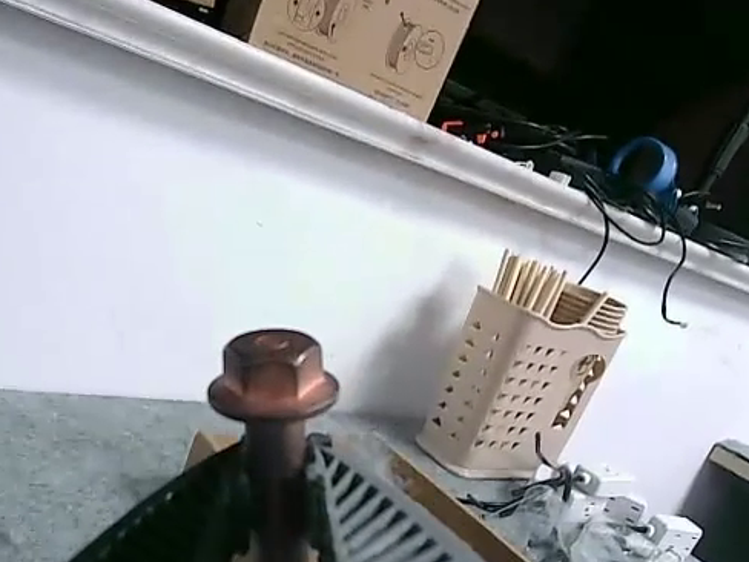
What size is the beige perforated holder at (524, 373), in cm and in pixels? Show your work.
Real size ≈ 15.1 cm
Edges: (484, 476), (547, 321)
Apparent size = sqrt((547 - 484)^2 + (476 - 321)^2) = 167 px
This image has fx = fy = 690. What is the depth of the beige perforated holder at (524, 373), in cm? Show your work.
Distance from the camera = focal length * real size / apparent size = 690 * 15.1 / 167 = 62.4 cm
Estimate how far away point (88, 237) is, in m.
0.466
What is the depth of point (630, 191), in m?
0.861
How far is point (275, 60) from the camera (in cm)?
47.3
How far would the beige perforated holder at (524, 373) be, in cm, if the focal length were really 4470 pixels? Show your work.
Distance from the camera = focal length * real size / apparent size = 4470 * 15.1 / 167 = 404.2 cm
